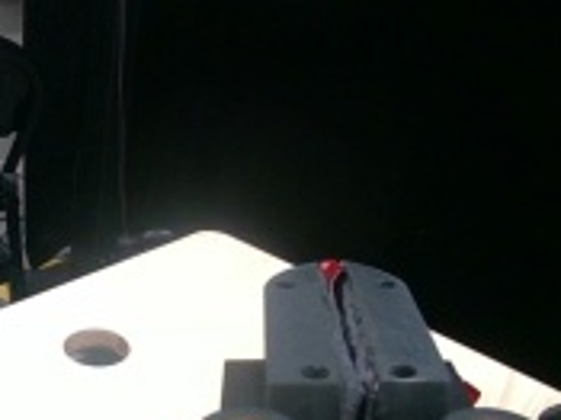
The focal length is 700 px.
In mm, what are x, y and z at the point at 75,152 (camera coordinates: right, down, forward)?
(-475, -131, 1618)

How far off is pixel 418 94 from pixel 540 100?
0.725 ft

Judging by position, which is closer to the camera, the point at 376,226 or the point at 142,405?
the point at 142,405

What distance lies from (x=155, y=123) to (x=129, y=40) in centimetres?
21.5

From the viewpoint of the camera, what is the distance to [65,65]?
1.49 metres

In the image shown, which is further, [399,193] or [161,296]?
[399,193]

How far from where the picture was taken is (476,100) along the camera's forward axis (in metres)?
1.29

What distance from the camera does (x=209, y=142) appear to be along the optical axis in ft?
5.34

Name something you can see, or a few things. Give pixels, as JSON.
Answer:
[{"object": "thin red packet", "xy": [325, 274]}]

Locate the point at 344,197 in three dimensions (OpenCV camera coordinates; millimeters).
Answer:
(133, -24, 1471)

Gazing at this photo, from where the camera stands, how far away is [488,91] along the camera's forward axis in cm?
127.2

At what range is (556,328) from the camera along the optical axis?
1284 millimetres

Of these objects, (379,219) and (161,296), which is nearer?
(161,296)

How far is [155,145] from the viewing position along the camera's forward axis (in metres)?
1.71

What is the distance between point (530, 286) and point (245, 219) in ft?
2.13

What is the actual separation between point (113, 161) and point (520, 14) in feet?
3.00

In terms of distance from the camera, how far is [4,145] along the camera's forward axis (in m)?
1.86

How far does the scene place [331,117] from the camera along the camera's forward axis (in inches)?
56.95
